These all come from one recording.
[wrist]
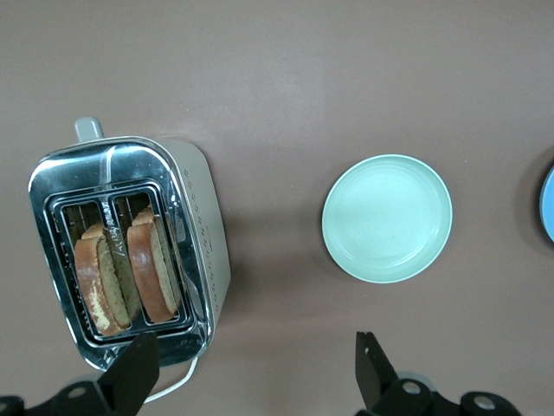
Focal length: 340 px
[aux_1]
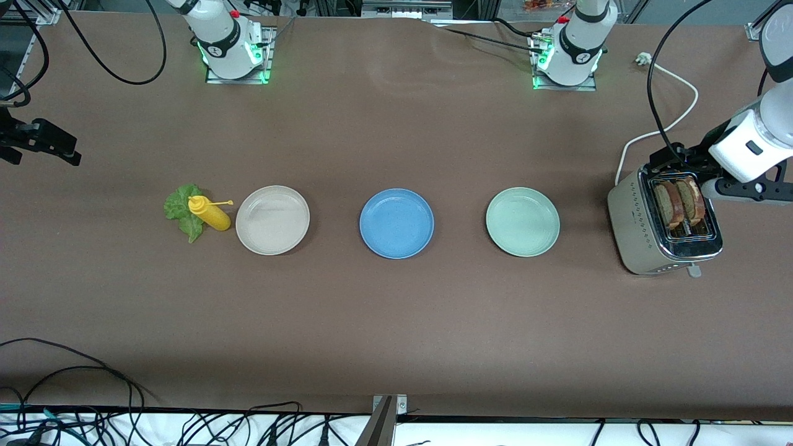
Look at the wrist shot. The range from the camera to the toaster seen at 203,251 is 36.0 centimetres.
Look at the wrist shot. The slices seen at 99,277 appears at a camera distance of 30.1 centimetres.
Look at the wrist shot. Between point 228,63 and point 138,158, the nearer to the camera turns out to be point 138,158.
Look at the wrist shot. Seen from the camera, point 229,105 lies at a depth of 48.4 centimetres.
